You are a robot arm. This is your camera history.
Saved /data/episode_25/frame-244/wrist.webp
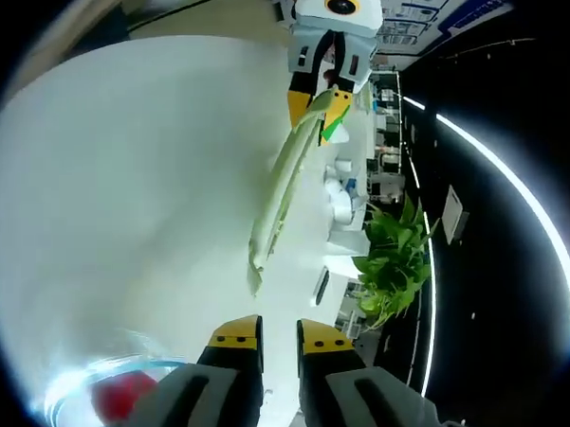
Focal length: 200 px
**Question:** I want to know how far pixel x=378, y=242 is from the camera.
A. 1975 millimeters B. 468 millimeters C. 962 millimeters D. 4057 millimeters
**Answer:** B

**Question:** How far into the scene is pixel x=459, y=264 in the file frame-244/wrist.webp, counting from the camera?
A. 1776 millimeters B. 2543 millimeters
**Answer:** B

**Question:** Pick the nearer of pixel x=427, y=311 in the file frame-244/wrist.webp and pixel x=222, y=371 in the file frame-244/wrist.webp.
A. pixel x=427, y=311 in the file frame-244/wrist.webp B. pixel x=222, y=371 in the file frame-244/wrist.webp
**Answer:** B

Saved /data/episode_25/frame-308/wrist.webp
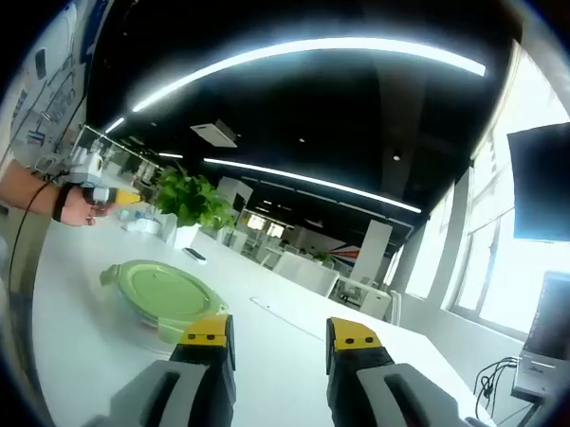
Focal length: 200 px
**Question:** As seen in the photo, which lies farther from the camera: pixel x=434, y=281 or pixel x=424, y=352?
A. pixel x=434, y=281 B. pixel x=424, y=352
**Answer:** A

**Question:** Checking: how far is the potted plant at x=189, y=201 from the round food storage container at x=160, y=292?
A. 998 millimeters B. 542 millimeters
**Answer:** B

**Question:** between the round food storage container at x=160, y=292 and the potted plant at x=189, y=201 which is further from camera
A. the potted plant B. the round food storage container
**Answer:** A

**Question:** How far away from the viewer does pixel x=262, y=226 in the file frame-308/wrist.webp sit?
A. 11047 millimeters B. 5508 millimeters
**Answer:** B

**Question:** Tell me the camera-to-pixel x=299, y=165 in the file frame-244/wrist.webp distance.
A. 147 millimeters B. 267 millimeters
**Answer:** A

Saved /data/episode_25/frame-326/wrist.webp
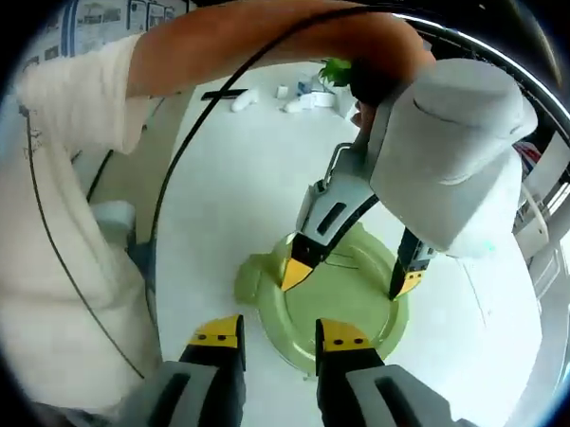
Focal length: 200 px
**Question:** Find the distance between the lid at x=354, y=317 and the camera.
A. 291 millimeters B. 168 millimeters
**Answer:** B

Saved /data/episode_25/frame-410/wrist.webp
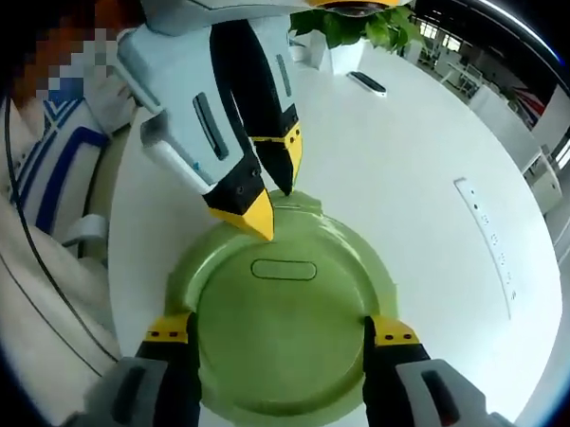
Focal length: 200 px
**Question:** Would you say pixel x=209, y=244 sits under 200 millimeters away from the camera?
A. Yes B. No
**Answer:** A

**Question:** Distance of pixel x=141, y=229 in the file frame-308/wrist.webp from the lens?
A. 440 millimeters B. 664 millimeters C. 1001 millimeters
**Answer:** B

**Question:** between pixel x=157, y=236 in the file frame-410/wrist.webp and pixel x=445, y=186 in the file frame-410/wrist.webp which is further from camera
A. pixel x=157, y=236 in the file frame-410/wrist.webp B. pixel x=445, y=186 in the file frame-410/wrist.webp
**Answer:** B

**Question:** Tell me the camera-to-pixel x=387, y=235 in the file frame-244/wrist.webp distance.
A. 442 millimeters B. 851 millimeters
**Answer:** A

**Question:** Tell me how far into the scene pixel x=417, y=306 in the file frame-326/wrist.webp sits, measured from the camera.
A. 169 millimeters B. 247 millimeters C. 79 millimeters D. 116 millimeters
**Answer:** B

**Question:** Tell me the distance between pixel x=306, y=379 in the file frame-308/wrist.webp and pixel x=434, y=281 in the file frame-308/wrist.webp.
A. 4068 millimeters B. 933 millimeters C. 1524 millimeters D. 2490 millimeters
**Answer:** D

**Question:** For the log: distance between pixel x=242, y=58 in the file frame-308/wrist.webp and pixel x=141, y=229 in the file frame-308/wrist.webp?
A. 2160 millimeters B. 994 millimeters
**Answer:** A

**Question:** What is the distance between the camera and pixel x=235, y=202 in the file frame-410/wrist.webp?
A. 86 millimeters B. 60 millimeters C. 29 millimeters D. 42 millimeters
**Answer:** A

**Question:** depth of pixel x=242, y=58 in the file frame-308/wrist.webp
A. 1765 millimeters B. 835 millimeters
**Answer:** A

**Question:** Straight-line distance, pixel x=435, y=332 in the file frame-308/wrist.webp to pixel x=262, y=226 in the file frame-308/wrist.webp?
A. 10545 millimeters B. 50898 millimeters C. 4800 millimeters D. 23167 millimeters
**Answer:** C

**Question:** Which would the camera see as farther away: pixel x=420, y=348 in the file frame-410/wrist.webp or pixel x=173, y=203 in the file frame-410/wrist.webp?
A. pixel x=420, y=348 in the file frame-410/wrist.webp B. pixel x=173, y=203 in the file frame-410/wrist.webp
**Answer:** B

